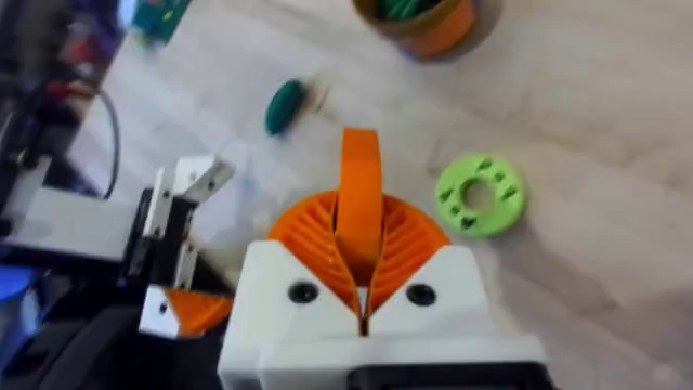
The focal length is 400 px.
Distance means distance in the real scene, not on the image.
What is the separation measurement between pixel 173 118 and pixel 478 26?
0.550 metres

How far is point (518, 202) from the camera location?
0.391m

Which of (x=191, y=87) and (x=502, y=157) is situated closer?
(x=502, y=157)

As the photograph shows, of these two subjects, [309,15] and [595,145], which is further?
[309,15]

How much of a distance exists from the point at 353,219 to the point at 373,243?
11mm

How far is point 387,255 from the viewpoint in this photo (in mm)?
130

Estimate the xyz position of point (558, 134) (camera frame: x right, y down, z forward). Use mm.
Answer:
(212, -56, 405)

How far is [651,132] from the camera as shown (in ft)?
1.205

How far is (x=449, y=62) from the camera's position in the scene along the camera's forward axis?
1.581 feet

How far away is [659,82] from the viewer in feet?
1.225

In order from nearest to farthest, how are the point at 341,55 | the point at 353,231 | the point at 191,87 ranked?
the point at 353,231 < the point at 341,55 < the point at 191,87

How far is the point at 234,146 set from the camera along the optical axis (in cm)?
63.8

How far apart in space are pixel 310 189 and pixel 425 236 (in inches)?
16.35

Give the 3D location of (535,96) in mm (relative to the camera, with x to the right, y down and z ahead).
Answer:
(198, -99, 425)

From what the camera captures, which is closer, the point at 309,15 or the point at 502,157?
the point at 502,157

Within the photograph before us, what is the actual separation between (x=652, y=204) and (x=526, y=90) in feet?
0.537

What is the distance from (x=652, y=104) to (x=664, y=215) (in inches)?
4.16

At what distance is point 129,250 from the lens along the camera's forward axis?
390 mm

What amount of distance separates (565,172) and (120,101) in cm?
84.9

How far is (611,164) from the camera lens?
14.85 inches

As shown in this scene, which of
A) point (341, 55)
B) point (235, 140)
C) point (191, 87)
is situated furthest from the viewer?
point (191, 87)

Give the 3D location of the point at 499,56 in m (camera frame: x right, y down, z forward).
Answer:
(0.170, -0.152, 0.454)

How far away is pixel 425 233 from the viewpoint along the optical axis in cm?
14.0
